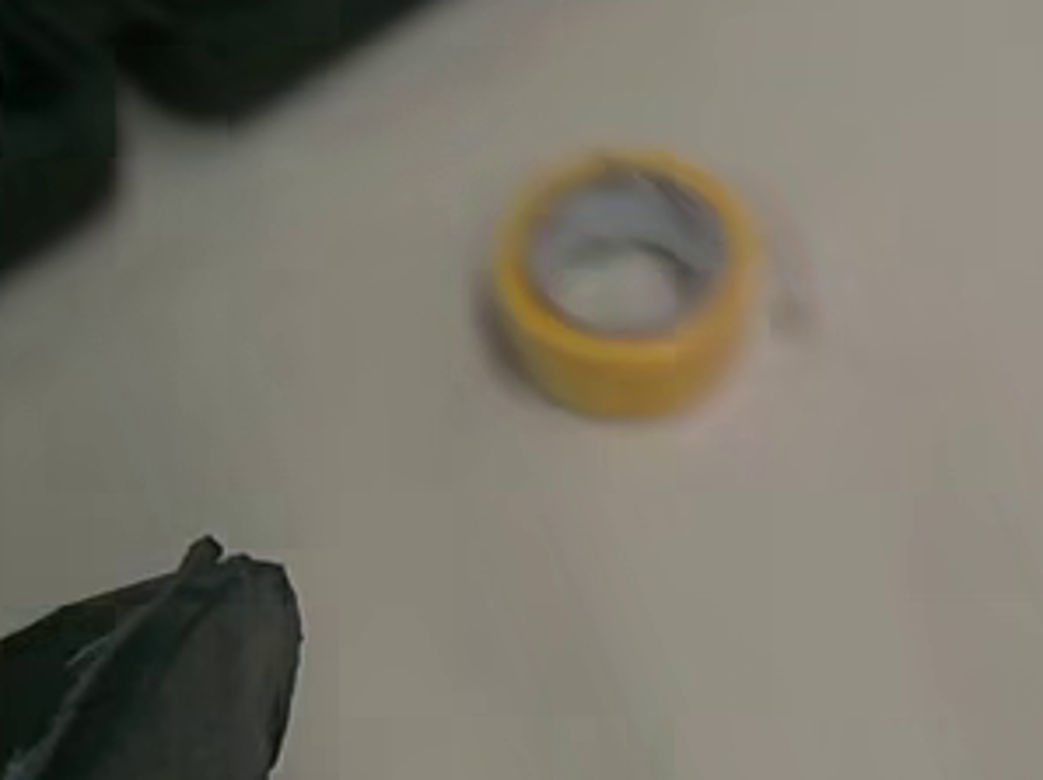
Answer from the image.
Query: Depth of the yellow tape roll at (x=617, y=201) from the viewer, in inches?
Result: About 9.8 in
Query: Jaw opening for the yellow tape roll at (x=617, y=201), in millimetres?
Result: About 45 mm
